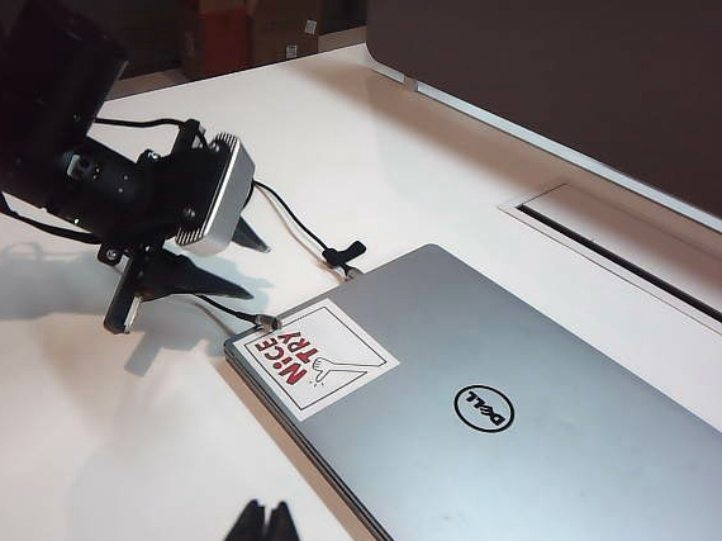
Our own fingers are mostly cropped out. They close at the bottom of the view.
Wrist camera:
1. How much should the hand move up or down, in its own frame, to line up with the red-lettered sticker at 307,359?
18 cm down
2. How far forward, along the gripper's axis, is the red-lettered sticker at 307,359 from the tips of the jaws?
28 cm
